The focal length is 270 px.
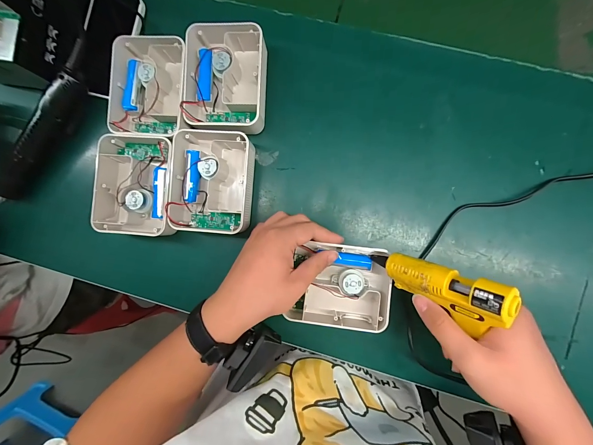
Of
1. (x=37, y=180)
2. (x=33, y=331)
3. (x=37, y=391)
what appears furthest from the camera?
(x=37, y=391)

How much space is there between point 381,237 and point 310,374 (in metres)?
0.194

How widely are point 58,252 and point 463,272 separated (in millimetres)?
574

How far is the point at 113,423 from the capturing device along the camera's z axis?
11.21 inches

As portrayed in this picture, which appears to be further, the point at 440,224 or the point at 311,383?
the point at 440,224

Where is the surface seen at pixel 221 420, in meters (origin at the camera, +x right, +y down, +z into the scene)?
(-0.070, 0.184, 0.251)

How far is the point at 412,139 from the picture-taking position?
0.357 m

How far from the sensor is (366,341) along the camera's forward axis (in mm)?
362

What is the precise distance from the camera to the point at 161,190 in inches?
13.88

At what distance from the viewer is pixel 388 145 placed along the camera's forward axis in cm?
35.9

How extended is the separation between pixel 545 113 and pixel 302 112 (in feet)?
1.027

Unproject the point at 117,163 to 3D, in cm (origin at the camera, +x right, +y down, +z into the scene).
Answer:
(-24.9, -8.1, 37.3)

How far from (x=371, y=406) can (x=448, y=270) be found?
0.623 ft

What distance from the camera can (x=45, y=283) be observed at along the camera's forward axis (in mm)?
504

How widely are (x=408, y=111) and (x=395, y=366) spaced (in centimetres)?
33.7

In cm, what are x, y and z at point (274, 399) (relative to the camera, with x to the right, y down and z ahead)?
(-2.3, 18.6, 28.2)

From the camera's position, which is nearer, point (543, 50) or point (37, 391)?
point (543, 50)

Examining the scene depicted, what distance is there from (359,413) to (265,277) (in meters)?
0.190

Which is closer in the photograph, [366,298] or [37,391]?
[366,298]

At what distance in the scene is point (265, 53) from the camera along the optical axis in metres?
0.368

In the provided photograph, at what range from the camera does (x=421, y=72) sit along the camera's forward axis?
0.355 meters

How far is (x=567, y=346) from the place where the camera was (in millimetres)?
341

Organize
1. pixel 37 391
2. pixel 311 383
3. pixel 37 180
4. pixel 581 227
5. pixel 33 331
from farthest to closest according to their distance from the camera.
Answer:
pixel 37 391
pixel 33 331
pixel 37 180
pixel 581 227
pixel 311 383
